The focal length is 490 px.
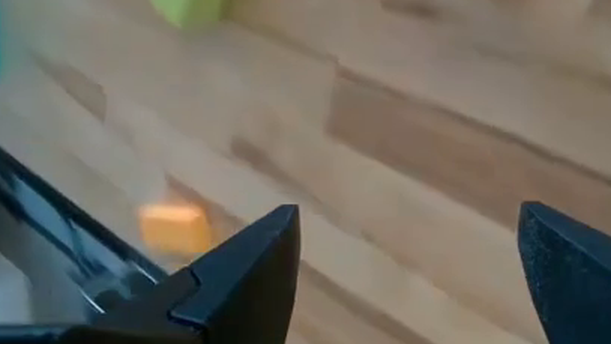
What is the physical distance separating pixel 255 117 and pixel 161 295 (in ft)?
0.770

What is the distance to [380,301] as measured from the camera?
289mm

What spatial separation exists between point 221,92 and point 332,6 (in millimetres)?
100

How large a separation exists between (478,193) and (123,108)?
27.0 cm

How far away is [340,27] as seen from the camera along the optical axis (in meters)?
0.243

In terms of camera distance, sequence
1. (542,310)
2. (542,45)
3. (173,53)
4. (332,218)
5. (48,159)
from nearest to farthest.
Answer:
(542,310), (542,45), (332,218), (173,53), (48,159)

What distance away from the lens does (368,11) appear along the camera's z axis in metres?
0.230

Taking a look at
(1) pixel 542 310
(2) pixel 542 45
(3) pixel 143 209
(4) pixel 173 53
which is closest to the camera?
(1) pixel 542 310

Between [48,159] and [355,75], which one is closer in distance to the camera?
[355,75]

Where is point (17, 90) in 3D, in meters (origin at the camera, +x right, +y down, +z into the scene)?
(-0.257, -0.074, 0.466)

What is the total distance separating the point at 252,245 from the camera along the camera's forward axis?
85 mm

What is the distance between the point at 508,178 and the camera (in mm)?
216

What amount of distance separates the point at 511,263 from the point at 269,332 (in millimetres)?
179

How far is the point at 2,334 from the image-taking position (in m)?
0.040

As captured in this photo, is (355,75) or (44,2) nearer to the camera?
(355,75)

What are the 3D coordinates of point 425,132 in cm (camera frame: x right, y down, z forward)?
(5.9, -1.9, 23.4)

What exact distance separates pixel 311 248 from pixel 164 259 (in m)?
0.155

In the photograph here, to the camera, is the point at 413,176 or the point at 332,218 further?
the point at 332,218

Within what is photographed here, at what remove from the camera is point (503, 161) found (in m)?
0.215

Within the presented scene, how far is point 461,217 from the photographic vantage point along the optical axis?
23.8 cm

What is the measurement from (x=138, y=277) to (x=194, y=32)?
0.707 ft

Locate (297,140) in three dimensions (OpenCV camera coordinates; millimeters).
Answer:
(-3, -19, 285)

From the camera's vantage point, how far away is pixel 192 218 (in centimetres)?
35.7
